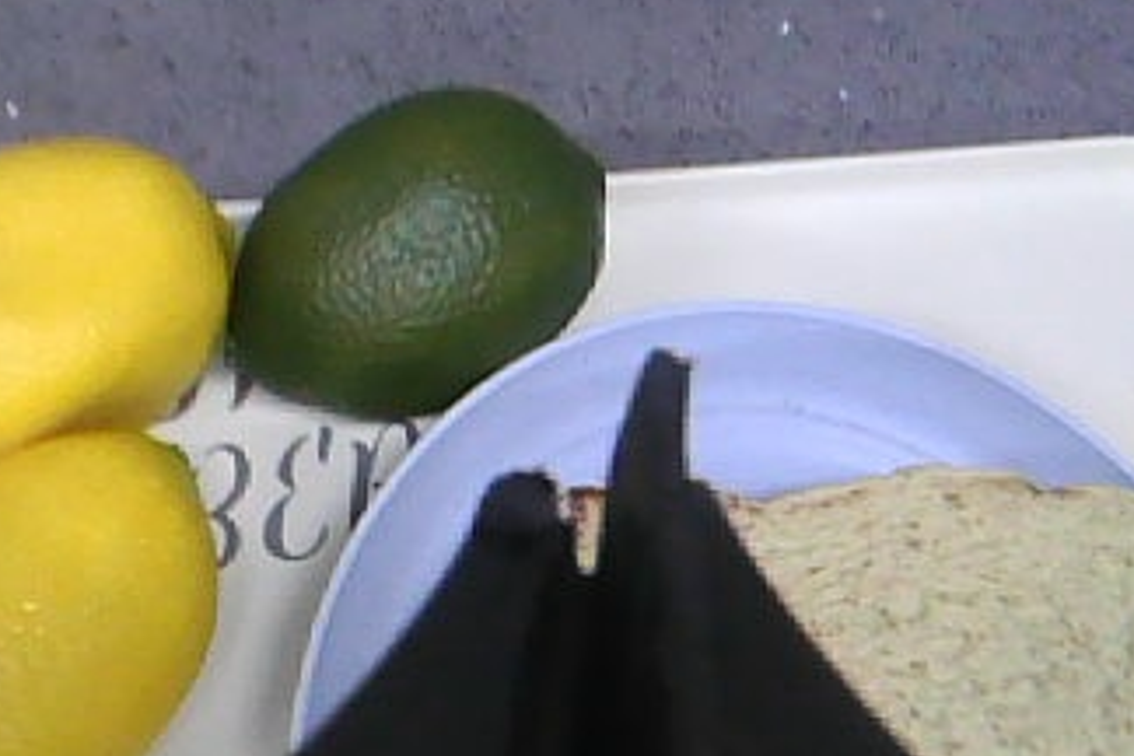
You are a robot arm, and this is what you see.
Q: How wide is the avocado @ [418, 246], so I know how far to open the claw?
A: That'd be about 0.060 meters.
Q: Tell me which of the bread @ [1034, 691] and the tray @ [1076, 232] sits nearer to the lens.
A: Closer: the bread
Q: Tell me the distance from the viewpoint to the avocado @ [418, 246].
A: It's 0.352 meters away.
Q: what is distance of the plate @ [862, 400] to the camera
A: I'd estimate 0.427 meters.
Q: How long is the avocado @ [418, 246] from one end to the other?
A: Roughly 0.088 meters at its longest.
